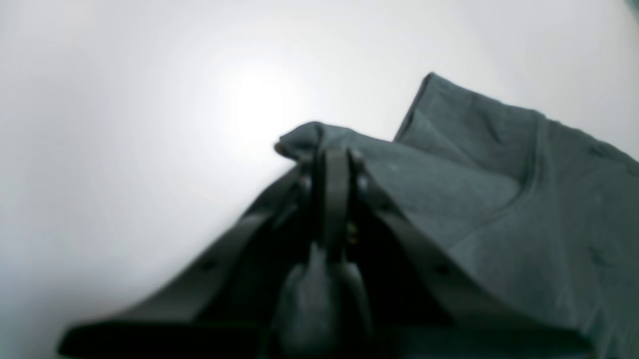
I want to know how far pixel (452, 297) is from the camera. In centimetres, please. 5.6
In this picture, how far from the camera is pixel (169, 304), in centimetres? 5.4
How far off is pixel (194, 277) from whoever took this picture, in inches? 2.4
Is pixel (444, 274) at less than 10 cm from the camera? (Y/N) Y
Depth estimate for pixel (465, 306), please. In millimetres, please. 54
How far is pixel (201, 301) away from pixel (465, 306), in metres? 0.053
